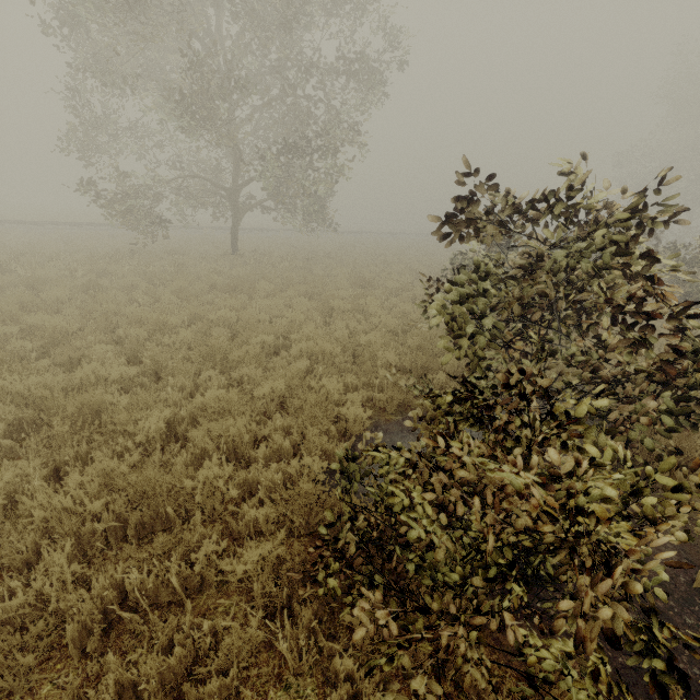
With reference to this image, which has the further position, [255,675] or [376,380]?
[376,380]

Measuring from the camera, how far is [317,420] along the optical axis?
519 centimetres

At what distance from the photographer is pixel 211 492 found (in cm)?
373

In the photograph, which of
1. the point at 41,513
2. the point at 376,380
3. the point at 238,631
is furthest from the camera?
the point at 376,380

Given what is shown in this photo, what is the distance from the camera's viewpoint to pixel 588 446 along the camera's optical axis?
72.9 inches

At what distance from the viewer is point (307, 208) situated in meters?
19.6

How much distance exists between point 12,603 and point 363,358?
224 inches

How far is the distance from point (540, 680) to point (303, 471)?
2.72 meters

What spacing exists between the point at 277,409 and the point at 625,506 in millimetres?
4690

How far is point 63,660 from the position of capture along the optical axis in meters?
2.54

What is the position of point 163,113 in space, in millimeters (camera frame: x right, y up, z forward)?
(-7147, 9075, 13414)

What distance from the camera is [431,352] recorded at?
8.03 meters

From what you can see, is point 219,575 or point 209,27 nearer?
point 219,575

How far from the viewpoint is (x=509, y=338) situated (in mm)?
5074

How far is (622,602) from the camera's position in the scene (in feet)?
5.67

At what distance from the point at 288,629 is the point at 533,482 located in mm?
1906

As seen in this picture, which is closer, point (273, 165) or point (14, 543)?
point (14, 543)

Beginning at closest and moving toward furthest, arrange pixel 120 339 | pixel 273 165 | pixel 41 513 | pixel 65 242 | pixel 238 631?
pixel 238 631, pixel 41 513, pixel 120 339, pixel 273 165, pixel 65 242

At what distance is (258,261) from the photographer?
1756 centimetres

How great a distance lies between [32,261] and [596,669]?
17.1m

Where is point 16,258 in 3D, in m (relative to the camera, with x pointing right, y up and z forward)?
(-12.07, 3.31, 12.69)

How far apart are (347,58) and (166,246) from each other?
1303 centimetres

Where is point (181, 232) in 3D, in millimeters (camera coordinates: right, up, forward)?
(-13655, 9501, 28281)
